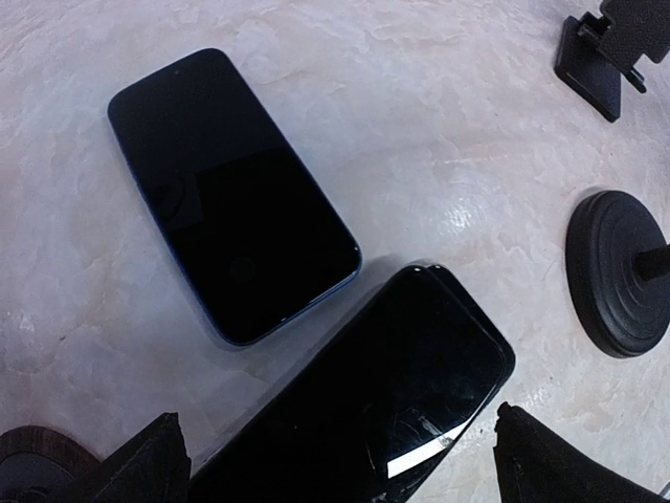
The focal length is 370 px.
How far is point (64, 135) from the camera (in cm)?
15.9
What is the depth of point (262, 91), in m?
0.184
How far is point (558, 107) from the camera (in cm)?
22.4
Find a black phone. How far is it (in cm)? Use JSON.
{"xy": [259, 241], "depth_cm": 15.5}
